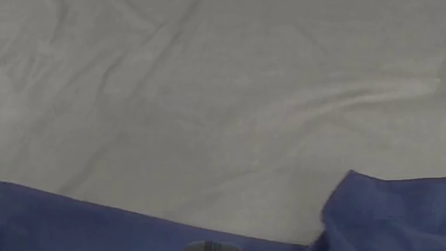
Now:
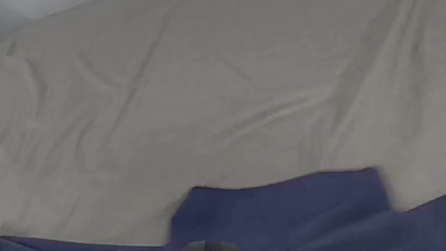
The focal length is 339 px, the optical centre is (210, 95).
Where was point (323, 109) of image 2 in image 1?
[416, 106]
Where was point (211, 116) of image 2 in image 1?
[280, 83]
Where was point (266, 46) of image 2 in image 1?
[342, 19]
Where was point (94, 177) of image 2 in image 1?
[122, 128]
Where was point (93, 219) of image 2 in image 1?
[116, 183]
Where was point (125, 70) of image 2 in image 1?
[168, 9]
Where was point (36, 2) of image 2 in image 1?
out of view
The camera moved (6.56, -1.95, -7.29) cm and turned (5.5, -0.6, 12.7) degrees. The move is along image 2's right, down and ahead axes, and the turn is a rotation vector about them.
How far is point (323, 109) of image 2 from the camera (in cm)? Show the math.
Same point in image 1: (416, 106)
Lens distortion: too large to triangulate
Depth by eye: about 32.7 cm
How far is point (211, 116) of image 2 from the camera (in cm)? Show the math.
Same point in image 1: (280, 83)
Lens distortion: small
Corrected for the turn = (280, 83) rotated by (-5.5, 0.6, -12.7) degrees = (283, 100)
Parallax in x = 283 - 211 = 72 px
Pixels from centre = 283 - 210 = 73 px
Depth = (focal length * move right - pixels from centre * move ahead) / parallax = (339 * 6.56 - 73 * (-7.29)) / 72 = (2223.84 - (-532.17)) / 72 = 2756.01 / 72 = 38.3 cm
